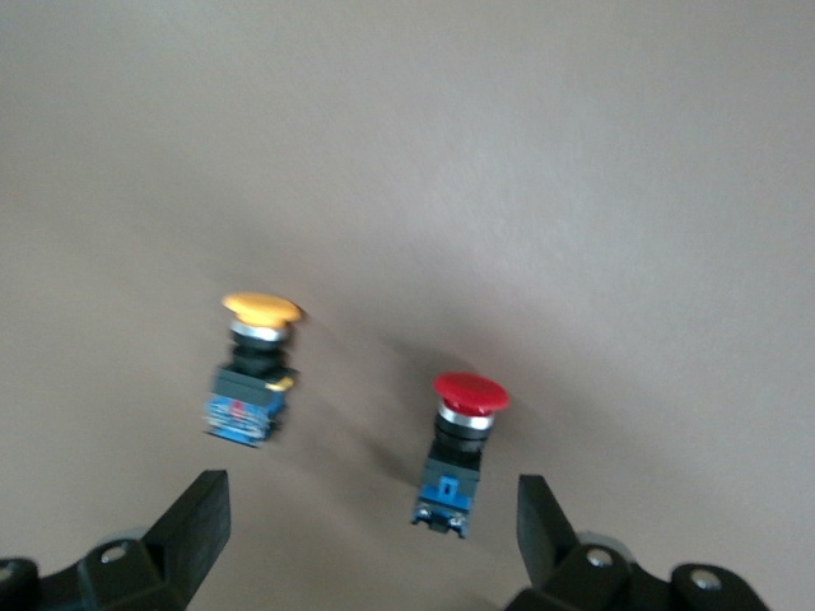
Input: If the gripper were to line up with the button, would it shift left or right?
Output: right
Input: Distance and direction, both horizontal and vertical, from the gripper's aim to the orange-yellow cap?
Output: 6.8 centimetres left, 4.7 centimetres up
